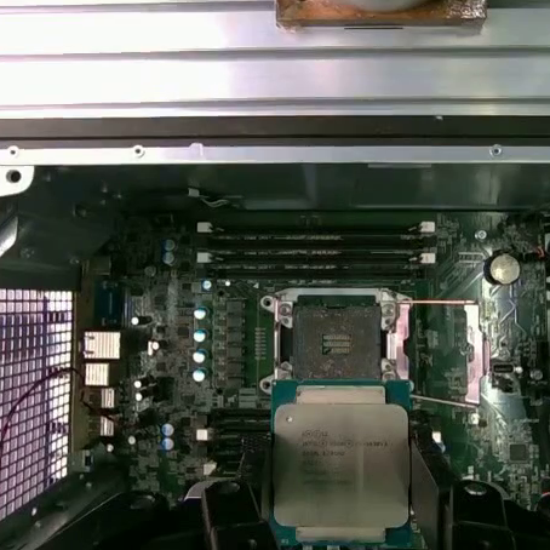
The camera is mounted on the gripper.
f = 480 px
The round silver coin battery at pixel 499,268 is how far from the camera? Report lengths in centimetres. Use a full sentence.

Relative to the camera, the round silver coin battery at pixel 499,268 sits at a depth of 32.2 centimetres.

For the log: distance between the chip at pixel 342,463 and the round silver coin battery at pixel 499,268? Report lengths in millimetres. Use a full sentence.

The distance of the chip at pixel 342,463 from the round silver coin battery at pixel 499,268 is about 216 millimetres.

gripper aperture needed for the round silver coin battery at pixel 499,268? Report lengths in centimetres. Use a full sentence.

The width across the round silver coin battery at pixel 499,268 works out to 2.4 centimetres.

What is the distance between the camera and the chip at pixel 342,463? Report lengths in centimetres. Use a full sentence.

Seen from the camera, the chip at pixel 342,463 lies at a depth of 15.1 centimetres.

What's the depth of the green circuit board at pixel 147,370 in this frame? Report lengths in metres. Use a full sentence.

The depth of the green circuit board at pixel 147,370 is 0.328 metres.

